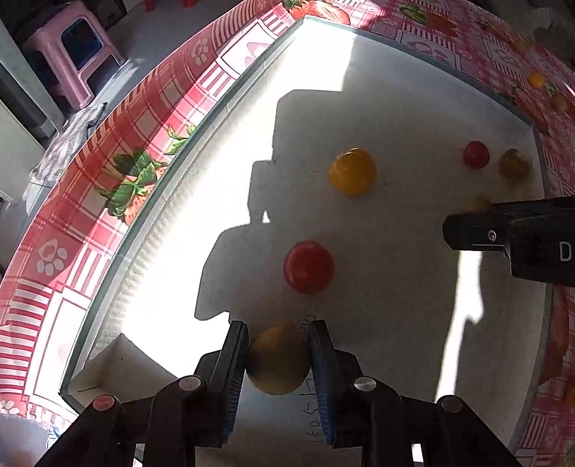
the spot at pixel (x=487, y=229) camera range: 111 mm.
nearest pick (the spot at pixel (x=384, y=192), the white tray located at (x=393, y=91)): The spot at pixel (x=384, y=192).
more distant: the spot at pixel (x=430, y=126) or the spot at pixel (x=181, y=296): The spot at pixel (x=430, y=126).
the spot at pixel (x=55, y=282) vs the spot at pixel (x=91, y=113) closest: The spot at pixel (x=55, y=282).
